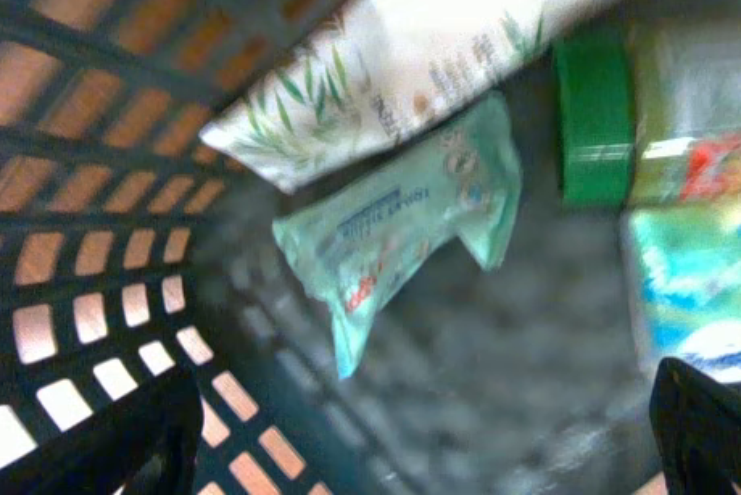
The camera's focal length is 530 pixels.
measured fingertip distance to the green sachet at (358, 239) ... 128 mm.
